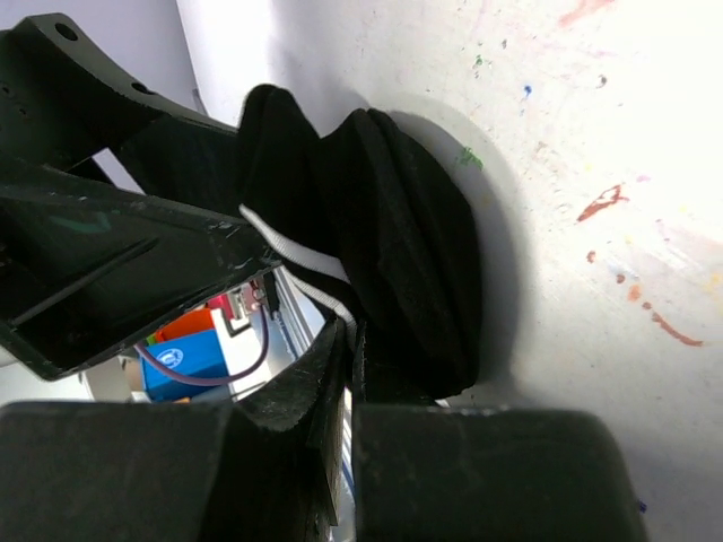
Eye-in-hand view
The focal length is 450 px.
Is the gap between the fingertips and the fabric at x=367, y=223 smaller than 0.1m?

yes

